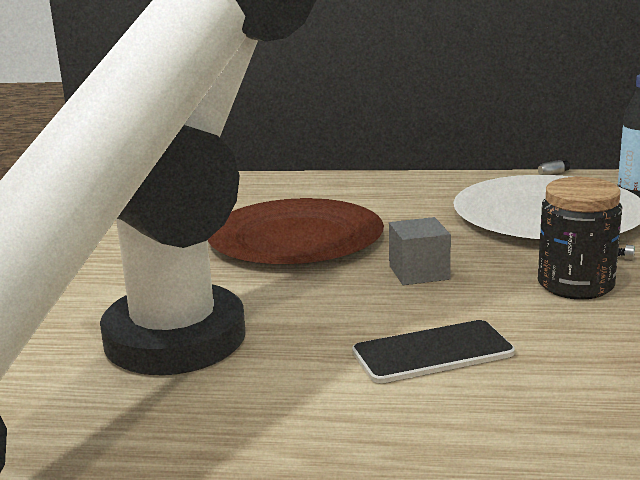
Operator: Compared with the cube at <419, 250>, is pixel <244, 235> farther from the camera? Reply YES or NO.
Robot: YES.
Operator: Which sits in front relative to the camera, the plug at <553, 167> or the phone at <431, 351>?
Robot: The phone is in front.
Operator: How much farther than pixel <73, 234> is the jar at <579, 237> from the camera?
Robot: The jar at <579, 237> is farther by 11 inches.
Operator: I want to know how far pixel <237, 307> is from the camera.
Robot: About 35 inches from the camera.
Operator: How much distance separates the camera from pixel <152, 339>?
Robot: Approximately 33 inches.
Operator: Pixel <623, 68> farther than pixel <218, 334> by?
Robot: Roughly 25 inches.
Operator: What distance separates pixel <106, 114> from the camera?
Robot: 26 inches, roughly.
